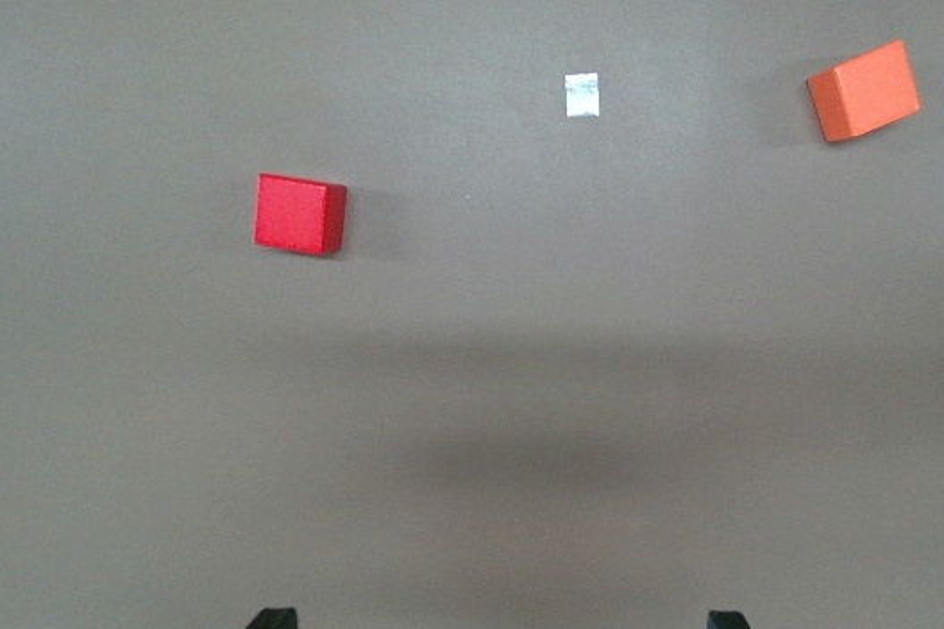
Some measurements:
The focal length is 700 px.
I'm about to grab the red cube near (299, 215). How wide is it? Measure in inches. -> 2.4 inches
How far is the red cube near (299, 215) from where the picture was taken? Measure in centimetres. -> 48.9 centimetres
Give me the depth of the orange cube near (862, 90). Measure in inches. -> 18.4 inches
